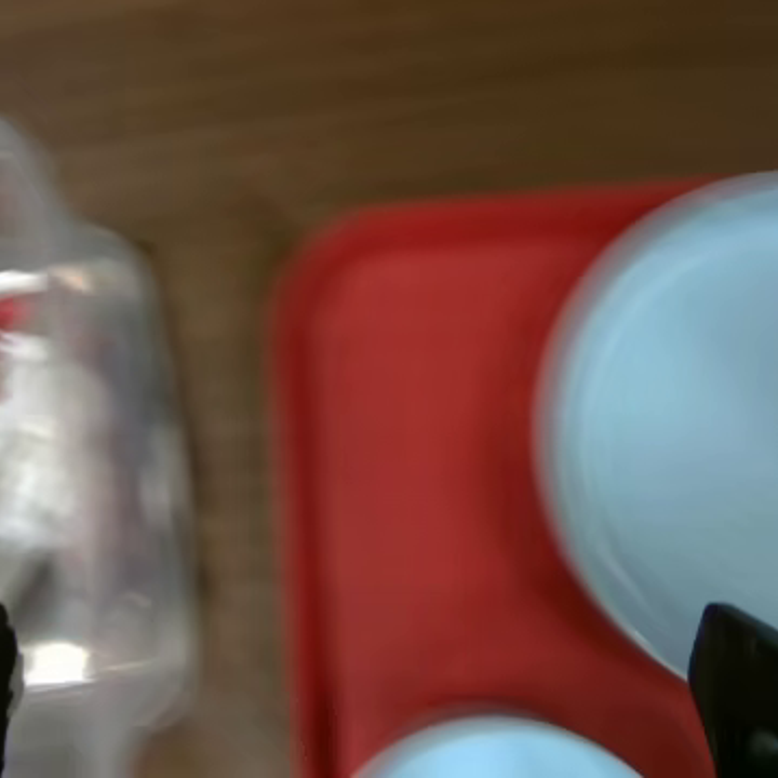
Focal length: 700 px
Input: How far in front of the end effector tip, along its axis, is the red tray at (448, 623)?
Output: 4.8in.
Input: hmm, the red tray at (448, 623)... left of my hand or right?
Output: Right.
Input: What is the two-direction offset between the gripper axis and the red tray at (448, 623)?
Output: Right 1.3in; down 4.6in.
